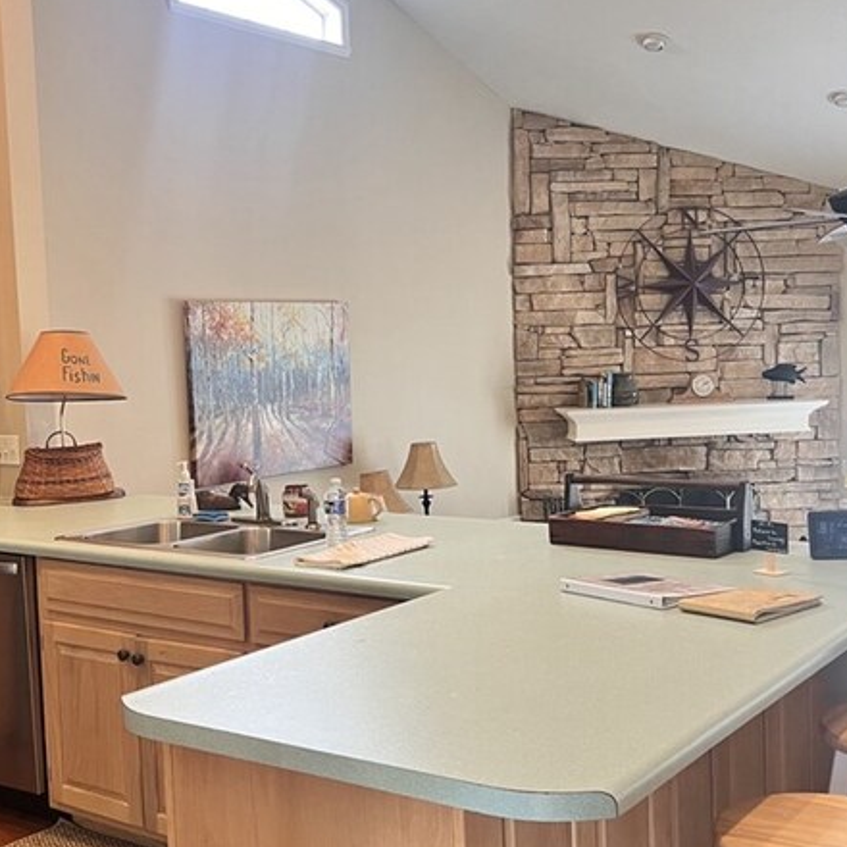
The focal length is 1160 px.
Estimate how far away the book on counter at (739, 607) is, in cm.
215.2
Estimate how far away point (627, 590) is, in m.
2.314
